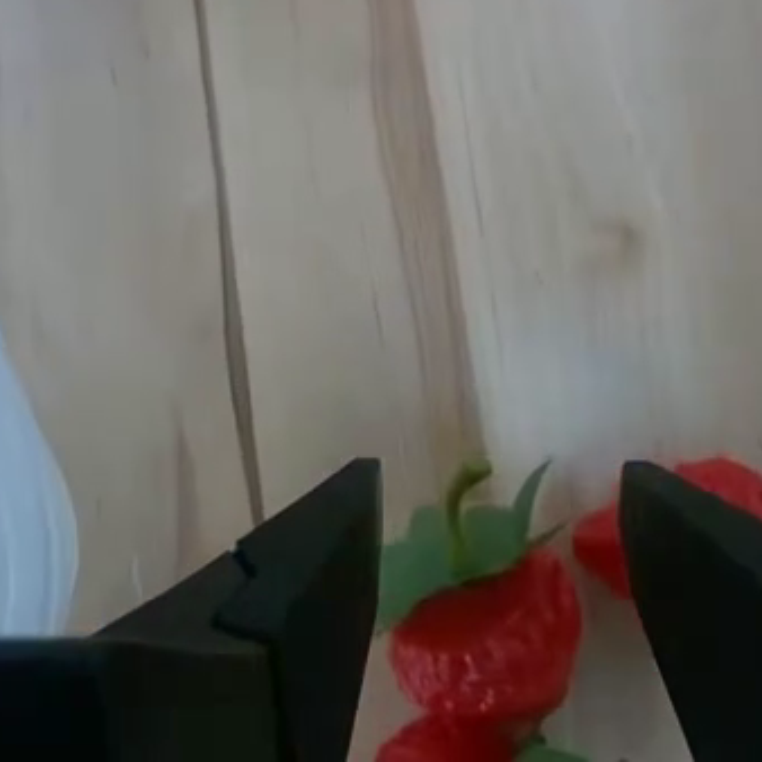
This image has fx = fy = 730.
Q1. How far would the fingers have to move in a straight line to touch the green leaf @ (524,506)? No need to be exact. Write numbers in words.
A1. Thirty millimetres

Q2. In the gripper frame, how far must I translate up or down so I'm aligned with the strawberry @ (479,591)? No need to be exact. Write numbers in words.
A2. Down: nineteen millimetres

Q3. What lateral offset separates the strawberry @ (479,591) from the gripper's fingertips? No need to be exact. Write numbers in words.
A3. Left: three millimetres

